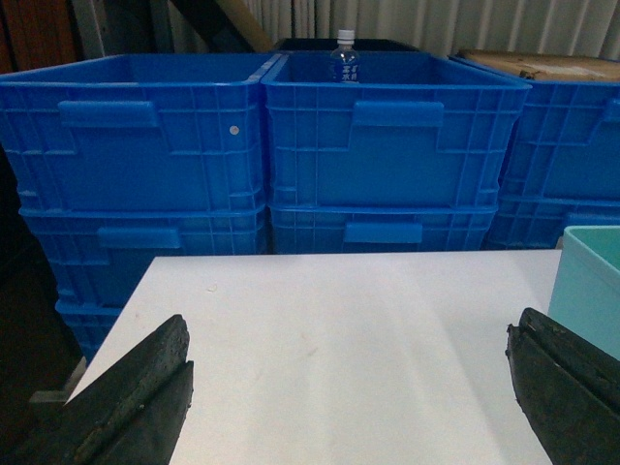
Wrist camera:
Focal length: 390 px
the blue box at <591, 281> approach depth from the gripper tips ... 0.189 m.
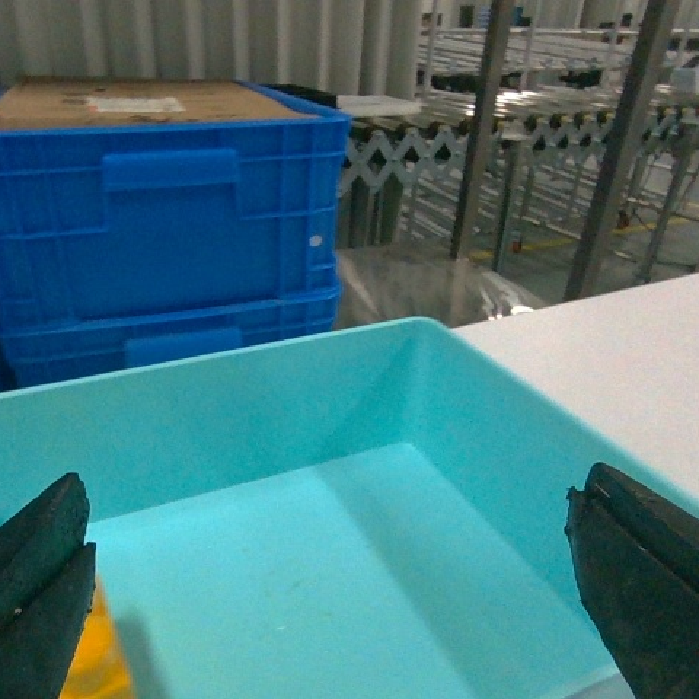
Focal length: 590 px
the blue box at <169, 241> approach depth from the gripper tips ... 0.407 m.
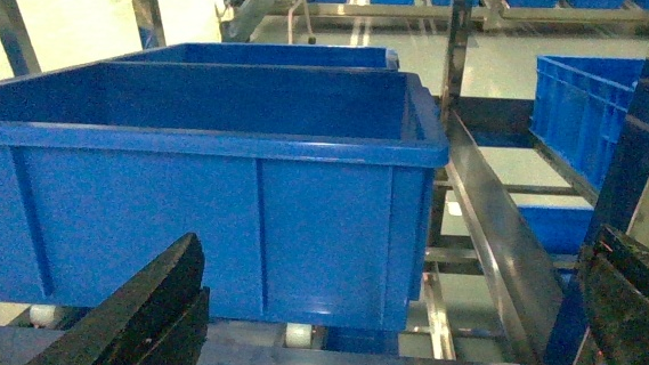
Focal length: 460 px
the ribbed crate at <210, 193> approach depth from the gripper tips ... 0.210 m.
